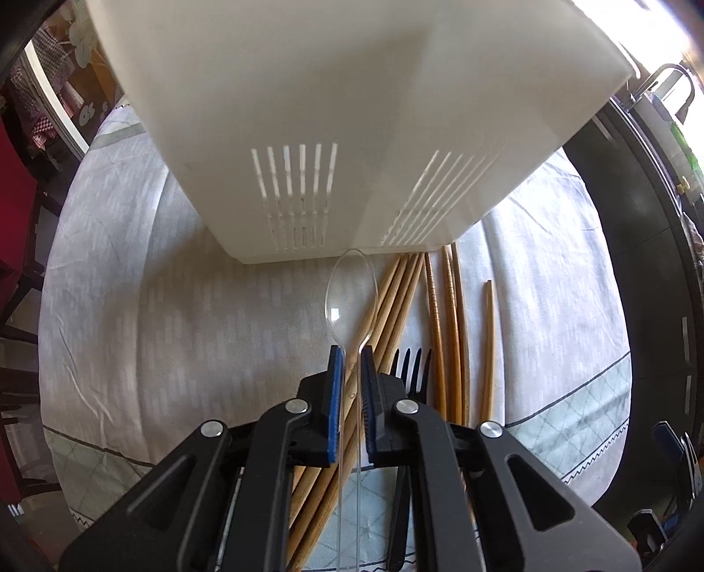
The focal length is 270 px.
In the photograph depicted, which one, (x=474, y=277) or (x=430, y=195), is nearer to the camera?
(x=430, y=195)

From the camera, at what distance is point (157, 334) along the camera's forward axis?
133 mm

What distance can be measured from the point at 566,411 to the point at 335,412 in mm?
211

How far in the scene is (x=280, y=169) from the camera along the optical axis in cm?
7.2

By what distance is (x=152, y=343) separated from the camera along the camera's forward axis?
130mm

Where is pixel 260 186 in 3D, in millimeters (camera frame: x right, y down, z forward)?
(-29, -33, 80)

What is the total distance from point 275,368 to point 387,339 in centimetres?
6.4

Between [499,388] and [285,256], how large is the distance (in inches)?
6.30

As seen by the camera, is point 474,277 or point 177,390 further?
point 474,277

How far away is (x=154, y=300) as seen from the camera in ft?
0.45

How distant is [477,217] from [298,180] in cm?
8.9

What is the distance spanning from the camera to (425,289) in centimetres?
16.3

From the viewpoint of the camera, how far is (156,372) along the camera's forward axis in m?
0.13

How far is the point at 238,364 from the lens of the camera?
0.14 meters

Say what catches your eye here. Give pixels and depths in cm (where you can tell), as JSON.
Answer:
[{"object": "clear plastic spoon", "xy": [350, 295]}, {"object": "white slotted utensil holder", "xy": [343, 132], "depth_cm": 5.8}, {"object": "black fork", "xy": [415, 373], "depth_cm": 14.7}]

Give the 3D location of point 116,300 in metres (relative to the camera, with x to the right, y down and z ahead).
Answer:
(-0.157, 0.008, 0.132)

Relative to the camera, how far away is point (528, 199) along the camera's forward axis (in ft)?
0.67

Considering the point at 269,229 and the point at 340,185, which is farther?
the point at 269,229
